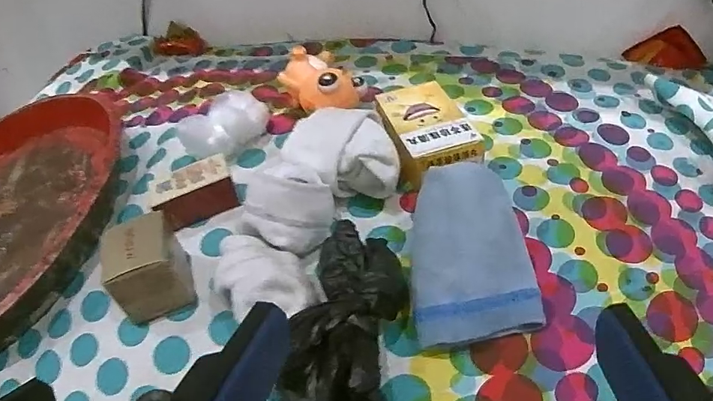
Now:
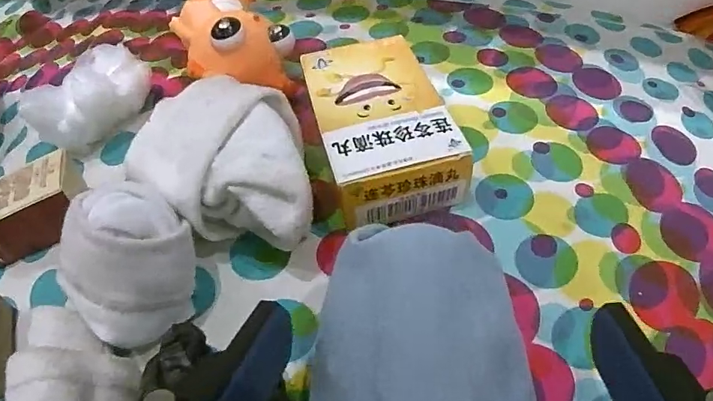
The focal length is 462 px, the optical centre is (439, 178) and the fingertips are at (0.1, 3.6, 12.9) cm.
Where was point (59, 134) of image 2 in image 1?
[207, 147]
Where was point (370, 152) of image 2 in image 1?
[428, 142]
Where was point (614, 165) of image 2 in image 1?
[571, 147]
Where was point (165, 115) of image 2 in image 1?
[304, 127]
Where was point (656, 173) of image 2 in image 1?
[599, 150]
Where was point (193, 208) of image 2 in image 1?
[332, 175]
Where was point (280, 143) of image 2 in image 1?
[383, 136]
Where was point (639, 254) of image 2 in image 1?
[588, 193]
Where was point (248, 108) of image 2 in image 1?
[361, 120]
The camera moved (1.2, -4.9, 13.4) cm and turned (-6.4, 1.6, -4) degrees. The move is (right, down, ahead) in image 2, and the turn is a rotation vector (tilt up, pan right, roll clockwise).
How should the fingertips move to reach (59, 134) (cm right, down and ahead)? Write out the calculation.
Match in image 1: (207, 147)
Lens distortion: too large to triangulate
Estimated depth ≈ 17.5 cm
Right of the camera ≈ -19.4 cm
Down from the camera ≈ -2.2 cm
Offset = (right, down, depth) - fingertips = (-19.4, -2.2, 17.5) - (0.1, 3.6, 12.9) = (-19.5, -5.8, 4.6) cm
Between the fingers? no
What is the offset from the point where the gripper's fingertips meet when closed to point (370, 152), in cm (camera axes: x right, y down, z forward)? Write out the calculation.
Match in image 1: (428, 142)
Lens distortion: small
Corrected for the turn = (428, 142) rotated by (6.4, -1.6, 4) degrees = (419, 88)
Disparity in y = 88 - 152 = -64 px
Pixels from centre = 88 - 178 = -90 px
Depth = (focal length · move down - pixels from centre · move ahead) / disparity = (462 · (-4.9) - (-90) · 13.4) / (-64) = (-2263.8 - (-1206)) / (-64) = -1057.8 / (-64) = 16.5 cm
Right of the camera = (x - centre x) · depth / focal length = (370 - 439) · 16.5 / 462 = -2.5 cm
Down from the camera = (y - centre y) · depth / focal length = (152 - 178) · 16.5 / 462 = -0.9 cm
Offset = (right, down, depth) - fingertips = (-2.5, -0.9, 16.5) - (0.1, 3.6, 12.9) = (-2.6, -4.5, 3.6) cm
Between the fingers? no
